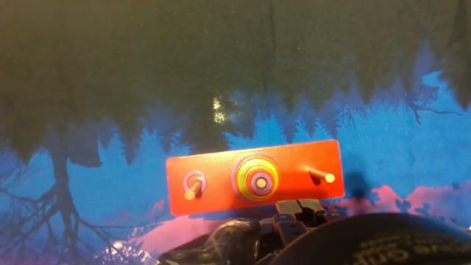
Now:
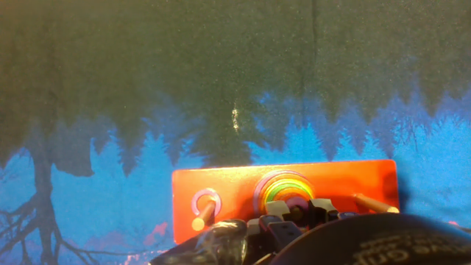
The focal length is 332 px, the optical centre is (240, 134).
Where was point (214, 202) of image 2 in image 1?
[200, 181]
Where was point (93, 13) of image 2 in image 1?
[92, 34]
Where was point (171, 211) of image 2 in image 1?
[166, 190]
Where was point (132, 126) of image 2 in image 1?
[131, 125]
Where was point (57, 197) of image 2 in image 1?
[73, 185]
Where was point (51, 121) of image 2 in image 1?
[64, 124]
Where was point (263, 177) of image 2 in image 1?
[237, 159]
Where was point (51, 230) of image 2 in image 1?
[70, 211]
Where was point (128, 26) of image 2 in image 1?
[122, 43]
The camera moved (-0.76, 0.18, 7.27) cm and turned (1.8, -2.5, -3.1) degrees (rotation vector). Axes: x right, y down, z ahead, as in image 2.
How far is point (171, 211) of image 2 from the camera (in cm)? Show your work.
Same point in image 1: (166, 190)
Lens distortion: small
Corrected for the turn = (166, 190) rotated by (-1.8, 2.5, 3.1) degrees = (178, 197)
Shift in y = 197 - 211 = -14 px
Pixels from centre = 197 - 134 = 63 px
Depth = (focal length × move down - pixels from centre × move ahead) / shift = (332 × 0.18 - 63 × 7.27) / (-14) = (59.76 - 458.01) / (-14) = -398.25 / (-14) = 28.4 cm
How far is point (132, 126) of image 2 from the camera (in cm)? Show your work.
Same point in image 1: (131, 125)
Lens distortion: small
Corrected for the turn = (131, 125) rotated by (-1.8, 2.5, 3.1) degrees = (147, 130)
Shift in x = 147 - 132 = 15 px
Pixels from centre = 147 - 240 = -93 px
Depth = (focal length × move right - pixels from centre × move ahead) / shift = (332 × (-0.76) - (-93) × 7.27) / 15 = (-252.32 - (-676.11)) / 15 = 423.79 / 15 = 28.3 cm
